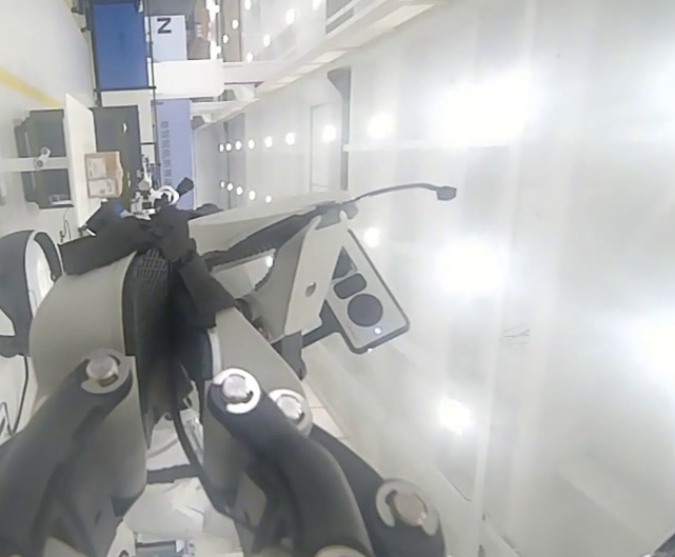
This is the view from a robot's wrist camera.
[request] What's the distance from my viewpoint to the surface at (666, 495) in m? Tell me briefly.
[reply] About 4.25 m from the camera.
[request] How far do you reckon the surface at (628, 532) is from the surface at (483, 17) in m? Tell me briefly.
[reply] About 4.62 m apart.
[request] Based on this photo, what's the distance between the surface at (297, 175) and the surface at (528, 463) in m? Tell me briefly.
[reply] Estimated: 4.68 m.
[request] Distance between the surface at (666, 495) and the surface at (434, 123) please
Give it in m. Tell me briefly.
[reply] Estimated: 3.77 m.
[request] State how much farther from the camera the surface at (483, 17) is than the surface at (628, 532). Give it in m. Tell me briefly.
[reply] About 0.88 m.
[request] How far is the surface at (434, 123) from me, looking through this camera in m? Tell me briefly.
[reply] Estimated at 5.80 m.
